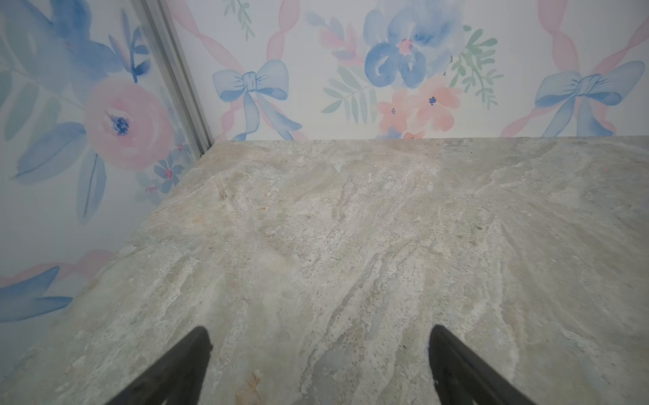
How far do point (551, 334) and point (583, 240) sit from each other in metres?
0.127

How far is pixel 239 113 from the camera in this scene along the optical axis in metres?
0.445

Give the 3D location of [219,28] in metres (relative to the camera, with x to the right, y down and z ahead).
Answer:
(-0.162, -0.271, 0.368)

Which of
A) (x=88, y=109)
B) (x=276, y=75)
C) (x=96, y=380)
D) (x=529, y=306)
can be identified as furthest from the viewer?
(x=276, y=75)

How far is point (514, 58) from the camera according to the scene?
356mm

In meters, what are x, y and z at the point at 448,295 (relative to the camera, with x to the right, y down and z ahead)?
(0.111, 0.072, 0.197)

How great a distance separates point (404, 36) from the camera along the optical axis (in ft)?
1.160

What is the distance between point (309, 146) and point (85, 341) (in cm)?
35.7

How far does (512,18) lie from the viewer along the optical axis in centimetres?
33.1

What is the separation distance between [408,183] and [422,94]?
0.179 metres

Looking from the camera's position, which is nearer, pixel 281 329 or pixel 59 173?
pixel 281 329

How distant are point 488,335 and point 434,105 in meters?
0.355

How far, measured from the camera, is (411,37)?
353mm

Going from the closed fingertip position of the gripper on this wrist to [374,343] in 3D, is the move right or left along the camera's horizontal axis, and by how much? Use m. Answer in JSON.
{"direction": "right", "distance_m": 0.042}

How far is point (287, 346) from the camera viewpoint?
0.174 meters

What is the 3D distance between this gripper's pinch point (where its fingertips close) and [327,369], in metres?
0.089

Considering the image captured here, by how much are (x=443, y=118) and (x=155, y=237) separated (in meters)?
0.479

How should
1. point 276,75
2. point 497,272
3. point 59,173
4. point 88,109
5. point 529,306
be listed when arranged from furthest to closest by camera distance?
point 276,75, point 88,109, point 59,173, point 497,272, point 529,306

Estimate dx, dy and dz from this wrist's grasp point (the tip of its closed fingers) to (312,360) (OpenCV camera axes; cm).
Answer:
(-0.5, 5.5, 7.2)

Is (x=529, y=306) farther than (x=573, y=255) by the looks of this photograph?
No

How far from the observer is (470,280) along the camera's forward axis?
0.676 ft

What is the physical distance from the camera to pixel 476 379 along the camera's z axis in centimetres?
6.7

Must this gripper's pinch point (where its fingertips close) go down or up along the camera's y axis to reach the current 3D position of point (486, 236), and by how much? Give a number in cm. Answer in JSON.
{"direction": "up", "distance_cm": 2.2}

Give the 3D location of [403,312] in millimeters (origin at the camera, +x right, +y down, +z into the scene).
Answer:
(69, 82, 188)

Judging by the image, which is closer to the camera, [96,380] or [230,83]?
[96,380]

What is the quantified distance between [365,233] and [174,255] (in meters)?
0.209

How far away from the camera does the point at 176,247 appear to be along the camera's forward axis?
256 mm
